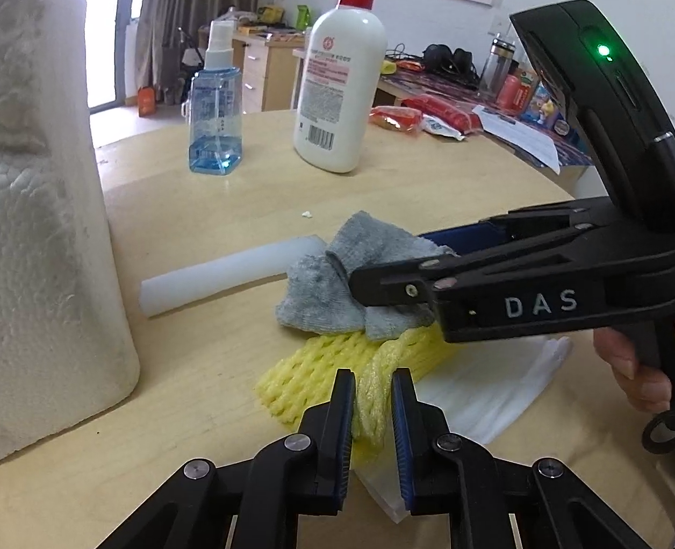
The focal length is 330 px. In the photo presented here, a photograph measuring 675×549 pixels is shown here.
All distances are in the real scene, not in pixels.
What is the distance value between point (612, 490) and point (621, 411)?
0.06 metres

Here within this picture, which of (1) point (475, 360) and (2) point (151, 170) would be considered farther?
(2) point (151, 170)

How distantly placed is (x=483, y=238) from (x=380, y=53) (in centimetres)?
16.3

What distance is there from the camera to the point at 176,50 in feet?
6.98

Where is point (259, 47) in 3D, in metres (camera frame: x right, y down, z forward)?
(-0.396, -1.075, 1.274)

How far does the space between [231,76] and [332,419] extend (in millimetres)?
242

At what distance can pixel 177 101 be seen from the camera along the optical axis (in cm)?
244.3

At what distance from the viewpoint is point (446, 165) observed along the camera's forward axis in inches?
13.61

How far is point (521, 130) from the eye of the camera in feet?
2.04

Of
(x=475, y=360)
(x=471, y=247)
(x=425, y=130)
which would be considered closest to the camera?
(x=475, y=360)

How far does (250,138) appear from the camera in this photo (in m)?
0.31

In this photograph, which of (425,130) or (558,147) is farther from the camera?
(558,147)

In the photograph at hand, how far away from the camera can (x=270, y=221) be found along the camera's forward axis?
21.9cm

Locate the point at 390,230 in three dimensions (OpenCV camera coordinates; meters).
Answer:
(0.028, -0.023, 0.174)

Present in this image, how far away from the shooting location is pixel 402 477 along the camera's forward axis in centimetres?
7.0

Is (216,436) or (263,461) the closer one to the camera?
(263,461)

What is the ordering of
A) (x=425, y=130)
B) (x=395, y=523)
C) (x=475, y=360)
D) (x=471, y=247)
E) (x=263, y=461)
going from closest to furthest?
(x=263, y=461), (x=395, y=523), (x=475, y=360), (x=471, y=247), (x=425, y=130)

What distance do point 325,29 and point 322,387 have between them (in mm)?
247

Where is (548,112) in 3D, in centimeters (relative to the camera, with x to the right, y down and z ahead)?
(60.9, -50.0, 75.2)

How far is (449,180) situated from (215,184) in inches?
8.76

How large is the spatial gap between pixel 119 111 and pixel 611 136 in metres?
3.53

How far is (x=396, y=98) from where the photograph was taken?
69.3 centimetres

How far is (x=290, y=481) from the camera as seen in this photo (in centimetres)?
6.6
